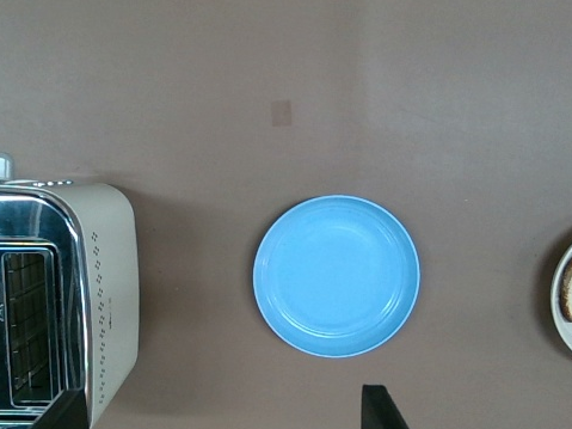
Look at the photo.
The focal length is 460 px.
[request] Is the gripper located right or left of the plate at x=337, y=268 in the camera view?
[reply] left
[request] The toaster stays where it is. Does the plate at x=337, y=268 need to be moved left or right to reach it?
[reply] left
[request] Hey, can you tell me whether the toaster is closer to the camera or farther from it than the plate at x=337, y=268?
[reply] closer
